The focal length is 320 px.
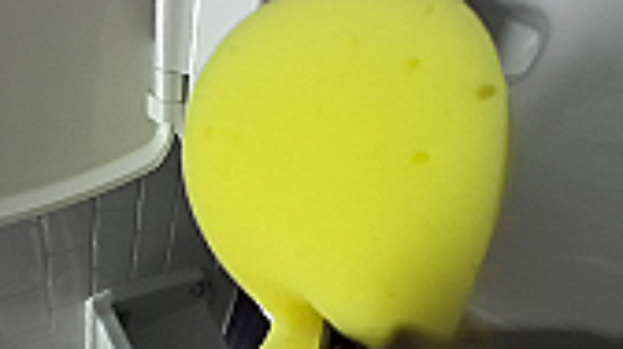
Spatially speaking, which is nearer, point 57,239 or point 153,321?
point 57,239

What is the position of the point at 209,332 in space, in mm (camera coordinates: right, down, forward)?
(-262, 436, 909)

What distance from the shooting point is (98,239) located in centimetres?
67.2

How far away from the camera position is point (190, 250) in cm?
87.6

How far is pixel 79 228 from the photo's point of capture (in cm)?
62.9

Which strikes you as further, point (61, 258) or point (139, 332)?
point (139, 332)

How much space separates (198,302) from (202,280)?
9.0 centimetres

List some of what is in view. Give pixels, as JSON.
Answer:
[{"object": "sponge", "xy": [354, 176]}]

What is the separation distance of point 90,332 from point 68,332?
0.148 feet

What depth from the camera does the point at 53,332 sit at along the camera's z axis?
724 mm

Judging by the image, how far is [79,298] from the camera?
721 mm

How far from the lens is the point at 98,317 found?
2.352 feet

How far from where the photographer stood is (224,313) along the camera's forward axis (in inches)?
46.07

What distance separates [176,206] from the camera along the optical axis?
0.758 meters

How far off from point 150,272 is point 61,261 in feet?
0.712

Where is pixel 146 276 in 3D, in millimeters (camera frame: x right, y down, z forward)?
(-397, 252, 822)

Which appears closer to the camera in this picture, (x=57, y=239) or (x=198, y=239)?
(x=57, y=239)

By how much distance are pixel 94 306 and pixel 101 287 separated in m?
0.041
